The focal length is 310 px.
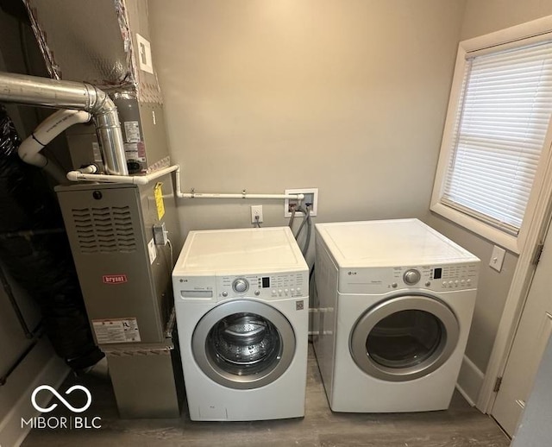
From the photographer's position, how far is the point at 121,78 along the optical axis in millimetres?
1226

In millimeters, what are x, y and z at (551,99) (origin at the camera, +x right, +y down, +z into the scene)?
(1152, -517, 1303)

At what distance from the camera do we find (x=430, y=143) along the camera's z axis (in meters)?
1.94

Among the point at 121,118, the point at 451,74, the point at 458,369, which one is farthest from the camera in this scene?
the point at 451,74

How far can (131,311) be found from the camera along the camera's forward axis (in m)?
1.41

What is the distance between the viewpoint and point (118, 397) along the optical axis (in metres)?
1.60

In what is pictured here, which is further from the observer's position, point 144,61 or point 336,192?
point 336,192

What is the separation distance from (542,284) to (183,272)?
1.55m

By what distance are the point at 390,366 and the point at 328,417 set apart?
0.44 m

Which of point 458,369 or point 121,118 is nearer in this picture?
point 121,118

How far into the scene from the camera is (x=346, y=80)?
1.77m

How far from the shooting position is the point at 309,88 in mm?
1763

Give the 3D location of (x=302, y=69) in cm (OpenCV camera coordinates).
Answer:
(15, -85, 173)

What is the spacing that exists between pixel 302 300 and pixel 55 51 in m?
1.39

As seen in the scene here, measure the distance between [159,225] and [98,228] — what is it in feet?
0.81

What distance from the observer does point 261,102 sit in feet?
5.78

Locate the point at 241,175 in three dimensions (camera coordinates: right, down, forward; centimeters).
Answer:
(-21, -29, 190)

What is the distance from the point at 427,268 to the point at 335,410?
2.98 ft

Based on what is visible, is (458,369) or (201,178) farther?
(201,178)

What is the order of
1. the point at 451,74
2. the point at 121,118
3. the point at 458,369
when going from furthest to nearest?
1. the point at 451,74
2. the point at 458,369
3. the point at 121,118

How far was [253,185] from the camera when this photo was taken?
1924 millimetres

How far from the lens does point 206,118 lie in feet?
5.79

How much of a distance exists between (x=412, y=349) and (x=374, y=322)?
14.8 inches
